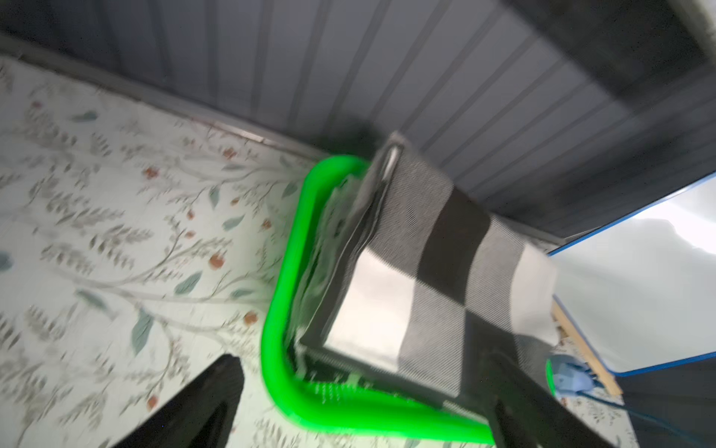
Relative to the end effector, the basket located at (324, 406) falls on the left.
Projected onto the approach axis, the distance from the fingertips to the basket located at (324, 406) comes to 2.3in.
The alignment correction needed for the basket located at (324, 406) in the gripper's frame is 1.1in left and 5.2in down.
